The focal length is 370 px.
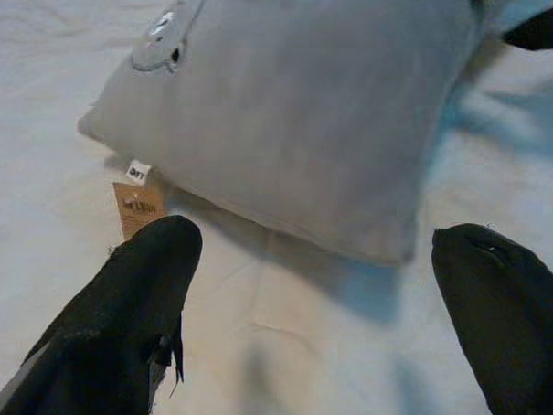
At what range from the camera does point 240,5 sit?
7.76 inches

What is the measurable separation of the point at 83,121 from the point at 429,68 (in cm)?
23.9

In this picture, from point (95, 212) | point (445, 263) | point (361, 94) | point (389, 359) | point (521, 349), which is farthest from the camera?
point (95, 212)

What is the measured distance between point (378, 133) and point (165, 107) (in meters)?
0.123

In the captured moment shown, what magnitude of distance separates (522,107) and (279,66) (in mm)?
244

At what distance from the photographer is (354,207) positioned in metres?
0.179

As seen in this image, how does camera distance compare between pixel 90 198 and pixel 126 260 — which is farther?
pixel 90 198

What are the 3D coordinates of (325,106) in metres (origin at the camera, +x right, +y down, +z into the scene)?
(0.023, -0.047, 0.176)

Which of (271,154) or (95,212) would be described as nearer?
(271,154)

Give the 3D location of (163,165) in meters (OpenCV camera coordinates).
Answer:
(-0.072, -0.026, 0.239)

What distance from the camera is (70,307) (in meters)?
0.064

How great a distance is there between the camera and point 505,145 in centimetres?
29.1

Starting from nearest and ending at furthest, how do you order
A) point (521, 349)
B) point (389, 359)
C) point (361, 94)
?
point (521, 349) < point (361, 94) < point (389, 359)

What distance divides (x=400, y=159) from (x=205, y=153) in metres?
0.105

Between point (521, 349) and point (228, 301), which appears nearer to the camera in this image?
point (521, 349)

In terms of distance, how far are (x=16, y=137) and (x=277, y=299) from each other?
0.343m

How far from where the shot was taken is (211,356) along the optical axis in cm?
22.3

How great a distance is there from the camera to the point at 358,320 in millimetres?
226

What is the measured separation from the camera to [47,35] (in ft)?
1.819

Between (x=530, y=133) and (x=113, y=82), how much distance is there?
1.034 ft

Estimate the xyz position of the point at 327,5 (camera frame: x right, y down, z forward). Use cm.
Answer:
(2.5, -9.9, 18.2)

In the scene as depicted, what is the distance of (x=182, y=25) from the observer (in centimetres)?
21.5

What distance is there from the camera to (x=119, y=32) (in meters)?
0.522
